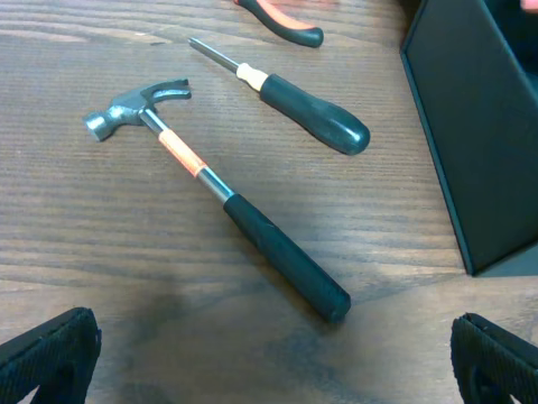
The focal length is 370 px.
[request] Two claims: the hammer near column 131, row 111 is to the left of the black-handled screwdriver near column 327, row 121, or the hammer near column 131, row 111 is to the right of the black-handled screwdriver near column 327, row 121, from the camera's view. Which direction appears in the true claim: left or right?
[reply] Left
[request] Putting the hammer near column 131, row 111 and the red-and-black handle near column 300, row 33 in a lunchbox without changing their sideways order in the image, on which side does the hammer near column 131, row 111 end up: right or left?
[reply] Left
